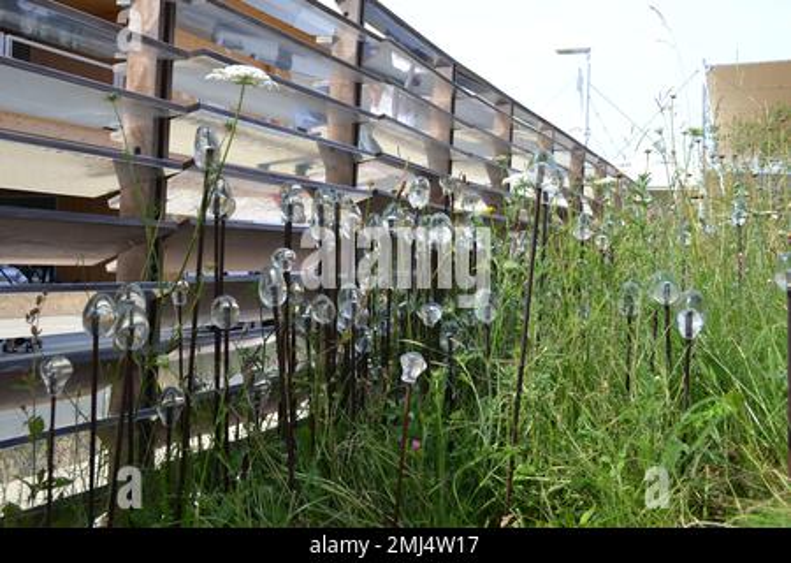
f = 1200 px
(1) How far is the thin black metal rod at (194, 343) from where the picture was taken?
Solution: 1.88 meters
